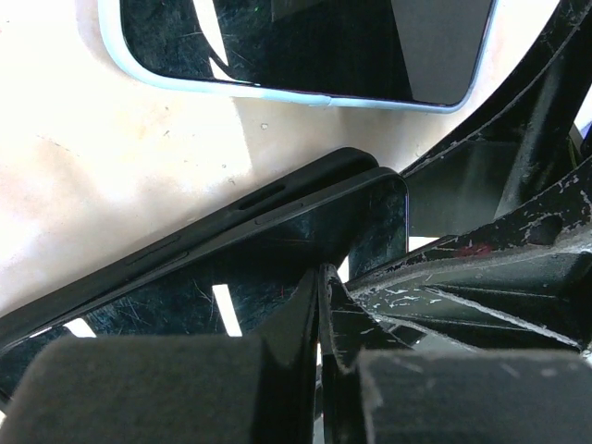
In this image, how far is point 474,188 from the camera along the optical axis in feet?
0.501

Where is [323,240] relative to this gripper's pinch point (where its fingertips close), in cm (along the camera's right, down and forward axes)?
(0.2, -1.2, 0.2)

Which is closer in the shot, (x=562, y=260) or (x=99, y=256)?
(x=562, y=260)

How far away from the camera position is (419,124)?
184mm

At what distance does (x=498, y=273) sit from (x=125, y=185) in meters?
0.116

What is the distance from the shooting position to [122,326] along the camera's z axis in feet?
0.425

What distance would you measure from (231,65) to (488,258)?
3.54 inches

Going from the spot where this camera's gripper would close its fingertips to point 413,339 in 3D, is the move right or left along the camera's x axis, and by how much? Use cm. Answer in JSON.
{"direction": "right", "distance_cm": 3.5}

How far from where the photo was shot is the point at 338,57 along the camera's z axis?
0.436ft

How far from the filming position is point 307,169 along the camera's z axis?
0.501ft

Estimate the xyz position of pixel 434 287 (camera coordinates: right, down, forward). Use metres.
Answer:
(0.045, 0.021, 0.127)

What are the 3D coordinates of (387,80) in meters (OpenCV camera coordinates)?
(0.034, -0.053, 0.148)

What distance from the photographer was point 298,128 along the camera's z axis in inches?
5.89

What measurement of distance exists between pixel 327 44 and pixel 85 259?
4.04 inches

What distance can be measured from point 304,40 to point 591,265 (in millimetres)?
108

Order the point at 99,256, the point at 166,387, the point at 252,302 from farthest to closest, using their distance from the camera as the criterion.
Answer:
the point at 252,302, the point at 99,256, the point at 166,387

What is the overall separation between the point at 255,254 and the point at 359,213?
0.043m

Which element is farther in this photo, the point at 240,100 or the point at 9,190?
the point at 240,100

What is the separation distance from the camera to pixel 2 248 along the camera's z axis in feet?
0.374

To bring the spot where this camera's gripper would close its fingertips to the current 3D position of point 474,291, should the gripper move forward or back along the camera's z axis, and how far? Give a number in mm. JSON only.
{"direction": "back", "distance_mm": 25}

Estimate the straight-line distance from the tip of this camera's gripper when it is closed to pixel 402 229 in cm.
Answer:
4.3

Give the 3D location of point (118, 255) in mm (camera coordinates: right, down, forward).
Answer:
(-57, 11, 132)

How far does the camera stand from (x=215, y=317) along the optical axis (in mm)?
145

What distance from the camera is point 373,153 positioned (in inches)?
6.90

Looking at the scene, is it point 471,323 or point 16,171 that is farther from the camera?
point 471,323

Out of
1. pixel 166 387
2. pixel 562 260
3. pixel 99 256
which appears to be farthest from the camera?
pixel 99 256
